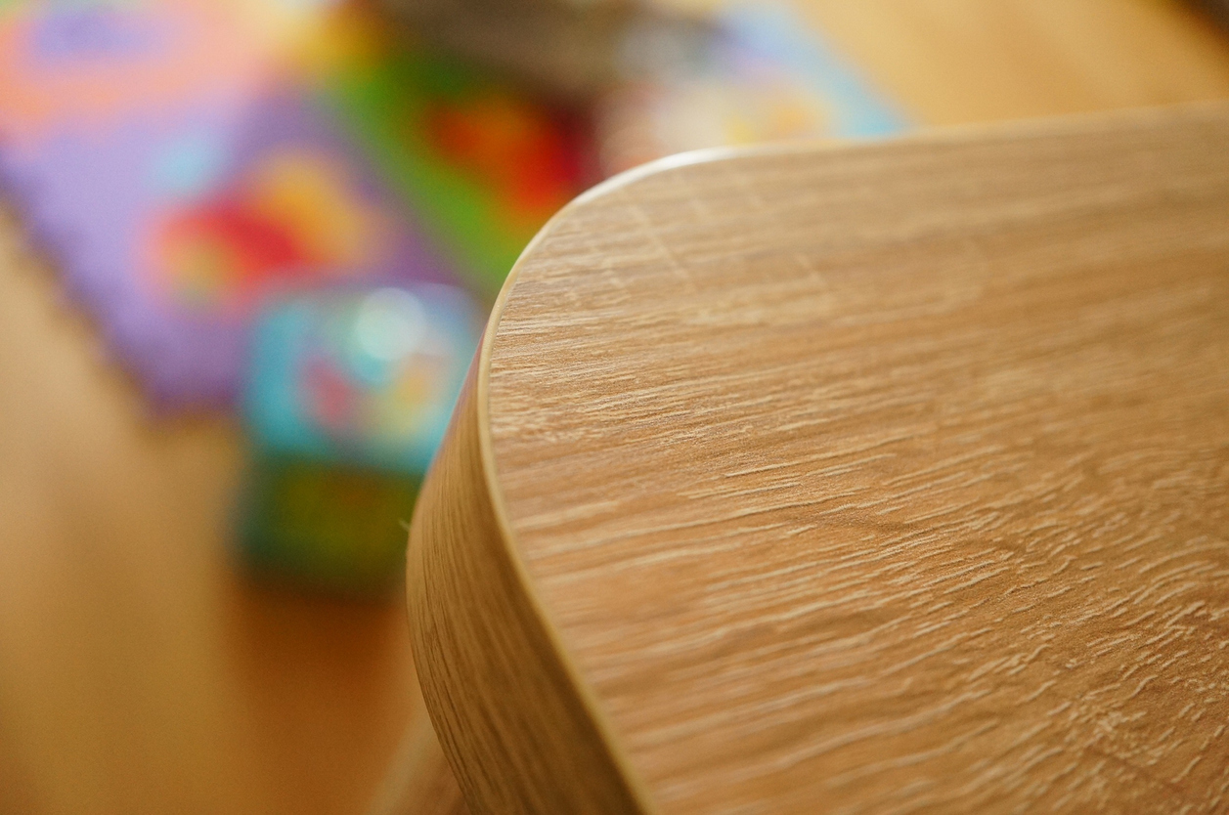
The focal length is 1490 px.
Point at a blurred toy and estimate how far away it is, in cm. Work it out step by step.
Position in the image: (349, 425)
Opposite edges: (300, 578), (393, 287)
Span in the image = √((393 - 300)² + (578 - 287)²) = 305 px
Physical span ≈ 18.0 cm
Depth = focal length · physical span / span in the image = 1490 · 18.0 / 305 = 87.9 cm
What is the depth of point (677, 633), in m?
0.421
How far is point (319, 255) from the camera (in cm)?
105.2
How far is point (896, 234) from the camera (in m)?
0.501
